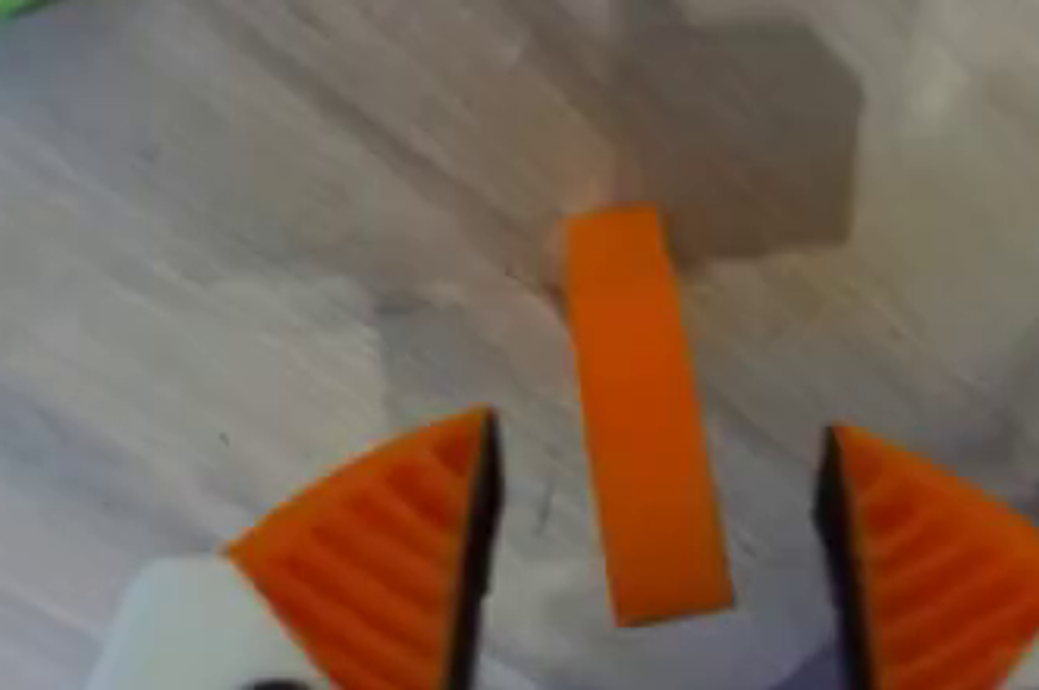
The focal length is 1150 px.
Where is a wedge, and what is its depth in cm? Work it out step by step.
Location: (638, 412)
Edge pixels: (583, 423), (697, 404)
Size in the image = √((697 − 583)² + (423 − 404)²) = 116 px
True size ≈ 1.9 cm
Depth = focal length × true size / size in the image = 1150 × 1.9 / 116 = 18.8 cm
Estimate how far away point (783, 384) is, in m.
0.267
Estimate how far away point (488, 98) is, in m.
0.232
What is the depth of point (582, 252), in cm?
21.9
